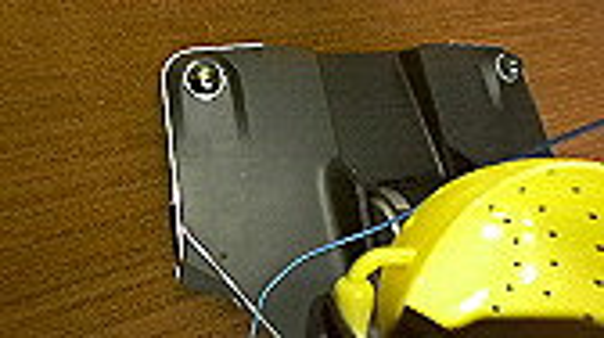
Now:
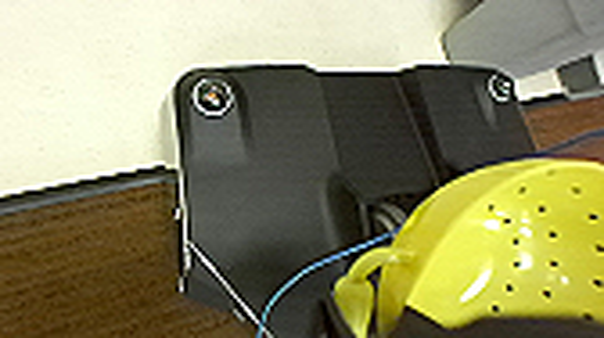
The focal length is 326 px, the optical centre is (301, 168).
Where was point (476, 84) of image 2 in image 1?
[482, 63]
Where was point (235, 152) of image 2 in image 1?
[229, 137]
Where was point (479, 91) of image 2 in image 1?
[486, 71]
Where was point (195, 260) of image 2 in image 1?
[188, 246]
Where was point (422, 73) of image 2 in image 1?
[425, 52]
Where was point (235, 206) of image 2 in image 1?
[229, 192]
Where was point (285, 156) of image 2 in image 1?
[281, 140]
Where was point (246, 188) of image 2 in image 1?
[240, 174]
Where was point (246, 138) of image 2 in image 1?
[240, 122]
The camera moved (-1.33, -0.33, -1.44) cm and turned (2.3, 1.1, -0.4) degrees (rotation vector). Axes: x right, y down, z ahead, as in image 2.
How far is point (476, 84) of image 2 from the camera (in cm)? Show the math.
Match in image 1: (482, 63)
Lens distortion: small
Without the rotation = (482, 63) rotated by (-2.3, -1.1, 0.4) degrees = (472, 79)
Disparity in y = 79 - 84 = -5 px, too small to triangulate
Depth ~ 62.4 cm
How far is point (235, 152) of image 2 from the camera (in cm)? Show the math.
Match in image 1: (229, 137)
Lens distortion: small
Without the rotation = (229, 137) rotated by (-2.3, -1.1, 0.4) degrees = (223, 150)
Disparity in x = 223 - 235 = -12 px
Pixels from centre = 223 - 301 = -78 px
Depth = (focal length * move right - pixels from centre * move ahead) / disparity = (326 * (-1.33) - (-78) * (-1.44)) / (-12) = (-433.58 - 112.32) / (-12) = -545.9 / (-12) = 45.5 cm
